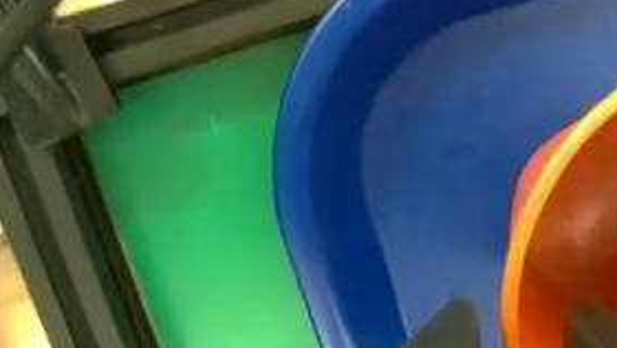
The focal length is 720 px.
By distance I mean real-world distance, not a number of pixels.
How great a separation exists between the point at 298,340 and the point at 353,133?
0.08 metres

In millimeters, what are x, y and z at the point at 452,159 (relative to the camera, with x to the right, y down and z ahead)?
(51, -5, 245)

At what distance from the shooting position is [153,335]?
0.26m

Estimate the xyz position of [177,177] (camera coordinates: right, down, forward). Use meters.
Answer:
(-0.044, 0.002, 0.264)

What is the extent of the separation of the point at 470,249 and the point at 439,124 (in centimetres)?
4.5

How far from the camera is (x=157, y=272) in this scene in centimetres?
26.4

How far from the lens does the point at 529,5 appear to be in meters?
0.24

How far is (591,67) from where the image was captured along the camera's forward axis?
0.23 meters

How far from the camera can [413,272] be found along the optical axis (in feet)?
0.81

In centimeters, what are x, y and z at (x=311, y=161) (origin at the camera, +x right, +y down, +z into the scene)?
(0.2, -0.4, 22.7)

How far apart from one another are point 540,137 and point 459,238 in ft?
0.15

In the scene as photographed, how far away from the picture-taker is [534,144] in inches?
9.46

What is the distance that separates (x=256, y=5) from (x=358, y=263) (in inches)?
3.60

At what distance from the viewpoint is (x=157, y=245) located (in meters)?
0.26

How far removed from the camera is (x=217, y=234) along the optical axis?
0.26m

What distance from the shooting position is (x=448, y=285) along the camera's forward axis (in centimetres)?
24.4

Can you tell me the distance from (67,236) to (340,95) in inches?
3.84

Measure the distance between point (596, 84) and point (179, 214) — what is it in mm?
153
